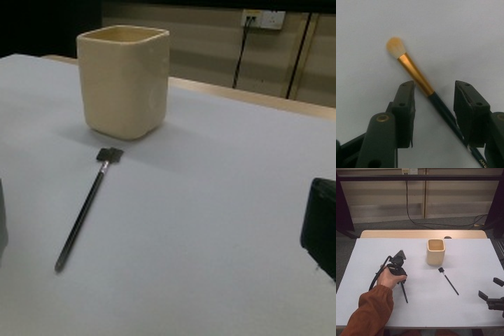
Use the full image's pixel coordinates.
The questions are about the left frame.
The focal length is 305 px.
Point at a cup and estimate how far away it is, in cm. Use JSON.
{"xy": [123, 80], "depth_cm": 30.6}
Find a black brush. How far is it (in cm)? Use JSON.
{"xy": [84, 210], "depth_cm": 25.4}
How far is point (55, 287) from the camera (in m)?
0.198
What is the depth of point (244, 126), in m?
0.376
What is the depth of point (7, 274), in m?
0.207
